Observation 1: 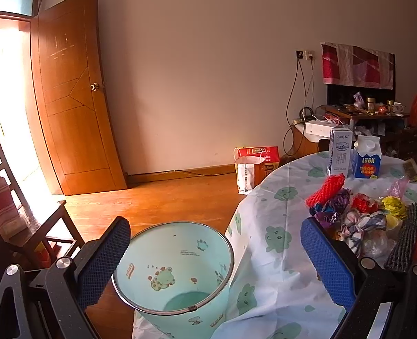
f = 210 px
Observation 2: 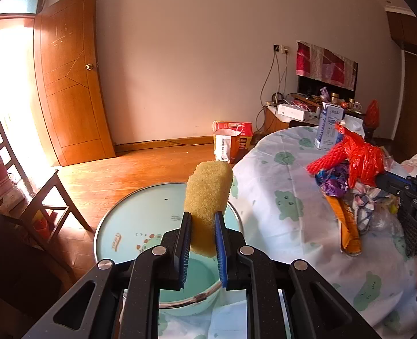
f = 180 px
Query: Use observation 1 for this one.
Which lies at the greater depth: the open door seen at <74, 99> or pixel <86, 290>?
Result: open door seen at <74, 99>
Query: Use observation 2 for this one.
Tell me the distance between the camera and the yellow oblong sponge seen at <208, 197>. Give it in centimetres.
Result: 12.5
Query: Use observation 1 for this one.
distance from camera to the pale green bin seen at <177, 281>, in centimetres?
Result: 48.9
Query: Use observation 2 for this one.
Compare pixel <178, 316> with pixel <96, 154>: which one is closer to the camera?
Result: pixel <178, 316>
